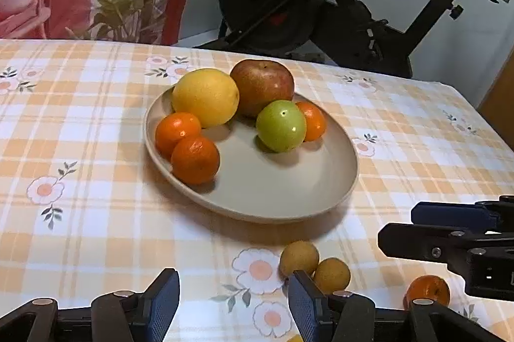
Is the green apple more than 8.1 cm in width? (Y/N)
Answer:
N
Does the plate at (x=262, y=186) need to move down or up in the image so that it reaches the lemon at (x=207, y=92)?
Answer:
up
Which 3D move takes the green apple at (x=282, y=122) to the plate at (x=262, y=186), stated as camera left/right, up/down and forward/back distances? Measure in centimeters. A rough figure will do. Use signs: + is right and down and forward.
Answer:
[-2, 6, 0]
